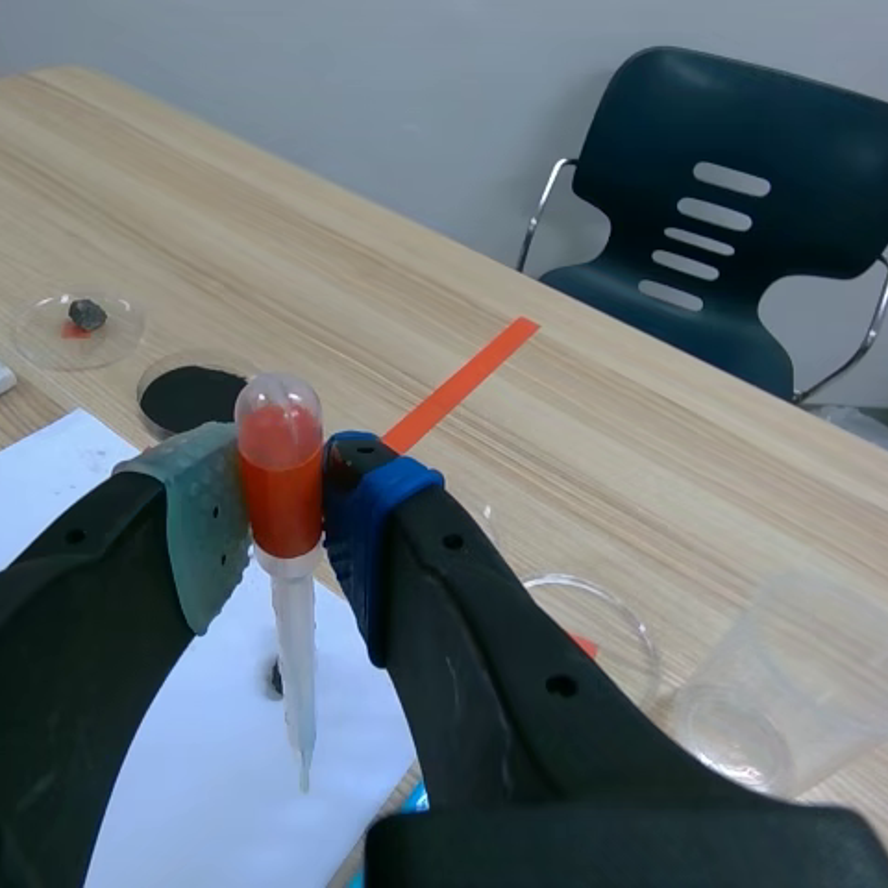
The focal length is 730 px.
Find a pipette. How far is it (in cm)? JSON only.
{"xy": [278, 411], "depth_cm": 11.0}
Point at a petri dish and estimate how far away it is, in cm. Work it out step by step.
Pixel: (49, 341)
Edges: (13, 329), (143, 329)
Apparent size = 143 - 13 = 130 px
Physical size ≈ 9.1 cm
Distance = focal length × physical size / apparent size = 730 × 9.1 / 130 = 51.1 cm
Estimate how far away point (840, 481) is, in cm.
52.7
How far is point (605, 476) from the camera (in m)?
0.498
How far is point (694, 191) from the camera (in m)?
1.095
